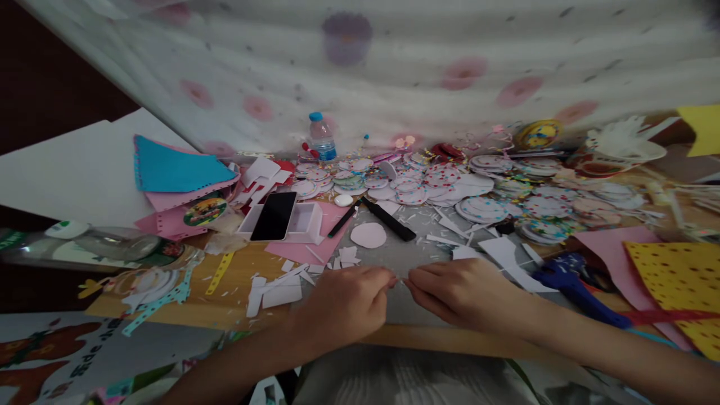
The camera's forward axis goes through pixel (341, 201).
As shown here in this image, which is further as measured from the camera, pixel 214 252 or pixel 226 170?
pixel 226 170

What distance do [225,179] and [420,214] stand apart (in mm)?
533

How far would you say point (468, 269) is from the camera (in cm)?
17.6

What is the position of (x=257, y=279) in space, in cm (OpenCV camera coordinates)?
(-17.3, 21.2, 36.6)

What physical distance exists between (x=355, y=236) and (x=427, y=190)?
0.732 feet

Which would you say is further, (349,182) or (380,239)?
(349,182)

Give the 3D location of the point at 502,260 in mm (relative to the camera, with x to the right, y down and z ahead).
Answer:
(280, 134, 309)

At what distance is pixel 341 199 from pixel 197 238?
38.9 centimetres

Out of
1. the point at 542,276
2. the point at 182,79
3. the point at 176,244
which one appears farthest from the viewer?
the point at 182,79

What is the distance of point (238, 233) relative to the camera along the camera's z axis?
0.386 meters

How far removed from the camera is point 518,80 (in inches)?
14.49

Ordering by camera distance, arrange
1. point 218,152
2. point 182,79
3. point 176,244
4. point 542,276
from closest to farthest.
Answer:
point 542,276 < point 176,244 < point 182,79 < point 218,152

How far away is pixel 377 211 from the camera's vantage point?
17.14 inches

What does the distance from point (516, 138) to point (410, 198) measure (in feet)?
1.213

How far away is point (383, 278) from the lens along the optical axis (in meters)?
0.182

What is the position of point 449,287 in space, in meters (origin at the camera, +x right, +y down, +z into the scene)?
(0.100, 0.105, 0.164)

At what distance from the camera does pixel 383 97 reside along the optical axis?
41.9 cm

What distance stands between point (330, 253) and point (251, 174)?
1.276 ft

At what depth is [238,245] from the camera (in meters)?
0.421

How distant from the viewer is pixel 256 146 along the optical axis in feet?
1.930

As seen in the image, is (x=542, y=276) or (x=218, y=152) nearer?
(x=542, y=276)

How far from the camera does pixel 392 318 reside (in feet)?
0.975

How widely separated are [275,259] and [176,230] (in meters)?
0.272
